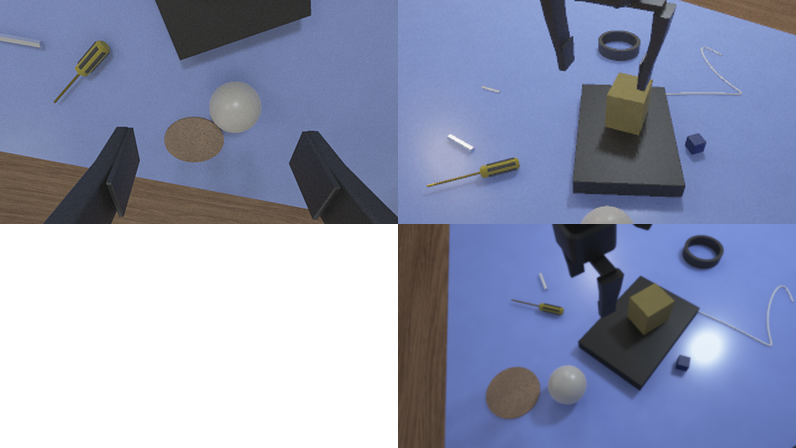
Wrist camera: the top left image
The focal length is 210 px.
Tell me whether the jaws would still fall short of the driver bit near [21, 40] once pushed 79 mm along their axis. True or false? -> True.
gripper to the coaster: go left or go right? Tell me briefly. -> Pretty sure it's left.
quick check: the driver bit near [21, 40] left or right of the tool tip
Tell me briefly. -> Left, that's it.
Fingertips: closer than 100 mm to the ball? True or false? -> False.
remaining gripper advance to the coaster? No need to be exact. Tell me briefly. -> Something like 179 mm.
